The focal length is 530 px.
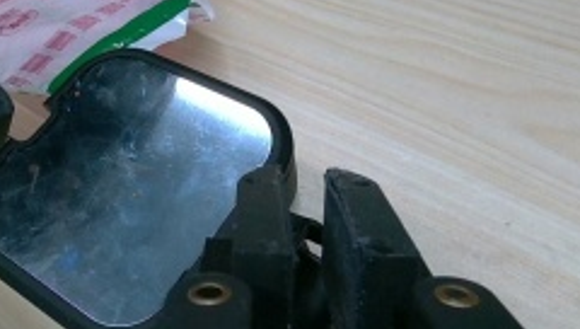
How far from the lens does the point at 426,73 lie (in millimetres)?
250

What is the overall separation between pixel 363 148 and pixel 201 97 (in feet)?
0.382

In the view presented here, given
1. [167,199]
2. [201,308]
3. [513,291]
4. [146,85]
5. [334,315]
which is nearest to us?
[201,308]

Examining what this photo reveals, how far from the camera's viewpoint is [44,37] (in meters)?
0.213

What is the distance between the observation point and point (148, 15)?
0.697ft

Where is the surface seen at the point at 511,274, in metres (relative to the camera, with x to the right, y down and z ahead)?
(0.081, 0.041, 0.197)

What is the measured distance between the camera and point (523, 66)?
246 millimetres

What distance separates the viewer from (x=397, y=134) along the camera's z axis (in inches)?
9.23

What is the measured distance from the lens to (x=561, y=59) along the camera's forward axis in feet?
0.807

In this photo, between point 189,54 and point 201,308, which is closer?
point 201,308

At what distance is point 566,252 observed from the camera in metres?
0.199

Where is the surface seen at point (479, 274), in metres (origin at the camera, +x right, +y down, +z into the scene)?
(0.070, 0.041, 0.198)

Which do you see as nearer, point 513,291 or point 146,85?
point 146,85

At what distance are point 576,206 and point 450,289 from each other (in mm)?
161

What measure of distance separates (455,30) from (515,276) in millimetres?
125

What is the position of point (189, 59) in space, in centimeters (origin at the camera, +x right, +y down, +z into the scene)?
(-5.3, -5.5, 27.3)

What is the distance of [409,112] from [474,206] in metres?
0.052

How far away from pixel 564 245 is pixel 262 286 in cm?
16.6

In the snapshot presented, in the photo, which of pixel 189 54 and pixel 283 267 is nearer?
pixel 283 267

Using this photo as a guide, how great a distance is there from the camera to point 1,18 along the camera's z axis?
0.780 ft

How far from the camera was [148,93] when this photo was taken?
138 mm

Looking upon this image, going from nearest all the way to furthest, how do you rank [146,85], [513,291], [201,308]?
[201,308]
[146,85]
[513,291]
